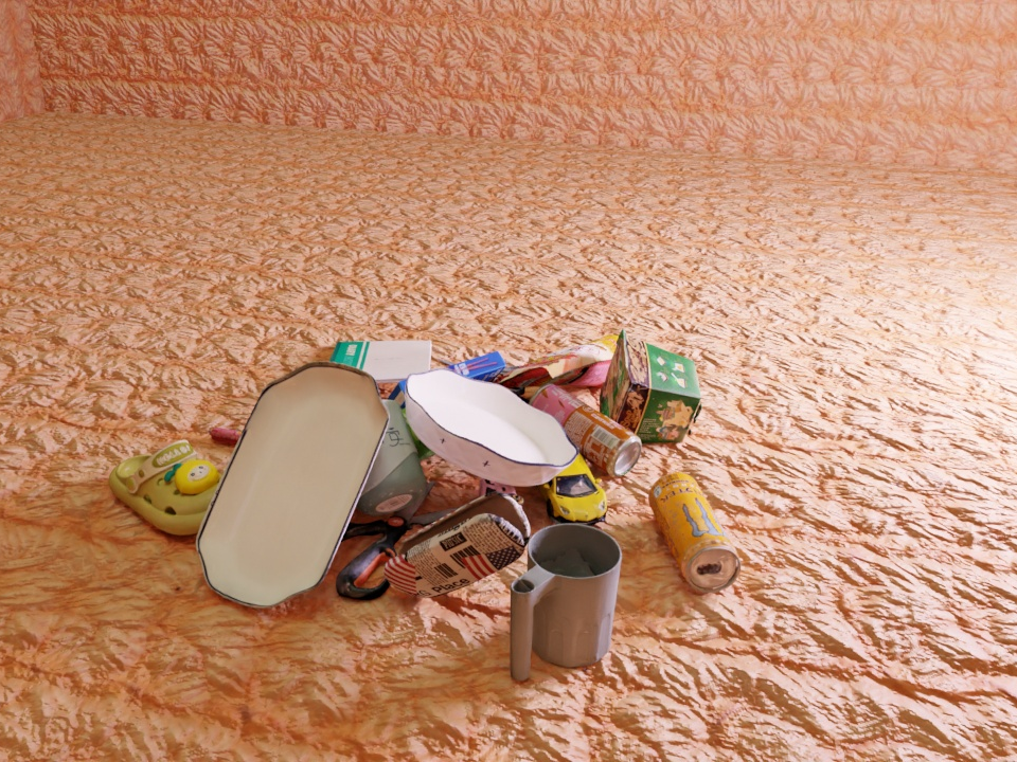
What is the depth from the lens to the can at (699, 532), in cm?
101.9
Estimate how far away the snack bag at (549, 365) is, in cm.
132.3
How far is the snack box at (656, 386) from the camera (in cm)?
125.4
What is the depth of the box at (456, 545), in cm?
91.3
